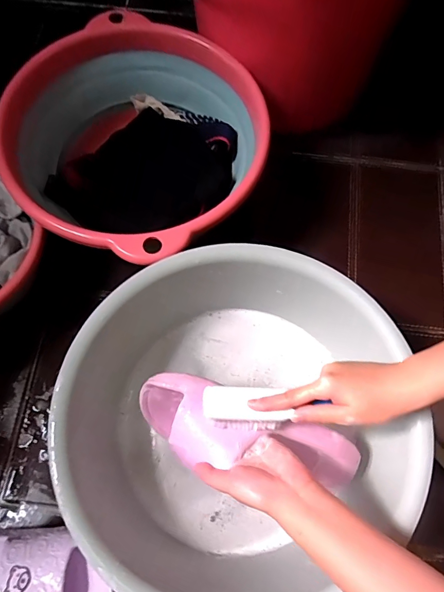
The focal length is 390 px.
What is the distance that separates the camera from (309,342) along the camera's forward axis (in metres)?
0.538

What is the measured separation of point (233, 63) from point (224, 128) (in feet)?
0.288

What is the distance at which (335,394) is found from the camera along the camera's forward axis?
13.96 inches

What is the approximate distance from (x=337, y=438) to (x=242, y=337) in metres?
0.196

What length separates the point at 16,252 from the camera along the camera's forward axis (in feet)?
1.738

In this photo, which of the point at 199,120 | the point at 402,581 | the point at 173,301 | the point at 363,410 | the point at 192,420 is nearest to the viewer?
the point at 402,581

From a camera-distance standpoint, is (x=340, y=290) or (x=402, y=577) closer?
(x=402, y=577)

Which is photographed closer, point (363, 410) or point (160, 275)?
point (363, 410)

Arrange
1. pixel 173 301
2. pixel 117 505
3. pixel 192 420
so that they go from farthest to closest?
1. pixel 173 301
2. pixel 117 505
3. pixel 192 420

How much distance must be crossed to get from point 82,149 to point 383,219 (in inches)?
20.54

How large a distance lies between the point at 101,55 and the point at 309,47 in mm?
306

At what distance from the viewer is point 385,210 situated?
0.677m

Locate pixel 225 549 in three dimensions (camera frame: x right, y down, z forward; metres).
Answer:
(0.004, 0.308, 0.436)

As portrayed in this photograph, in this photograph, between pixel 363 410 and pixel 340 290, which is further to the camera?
pixel 340 290

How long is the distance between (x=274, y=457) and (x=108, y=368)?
25.9 centimetres

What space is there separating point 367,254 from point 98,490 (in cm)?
54.6

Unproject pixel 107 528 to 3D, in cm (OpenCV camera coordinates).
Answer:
(-13.4, 27.4, 42.6)

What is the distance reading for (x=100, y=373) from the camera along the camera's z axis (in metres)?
0.504

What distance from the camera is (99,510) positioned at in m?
0.437

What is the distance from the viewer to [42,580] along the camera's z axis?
1.188 ft

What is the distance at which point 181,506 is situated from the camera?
0.460m

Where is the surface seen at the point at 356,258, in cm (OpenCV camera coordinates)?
(23.1, -6.1, 66.9)

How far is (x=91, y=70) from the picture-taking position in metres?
0.632
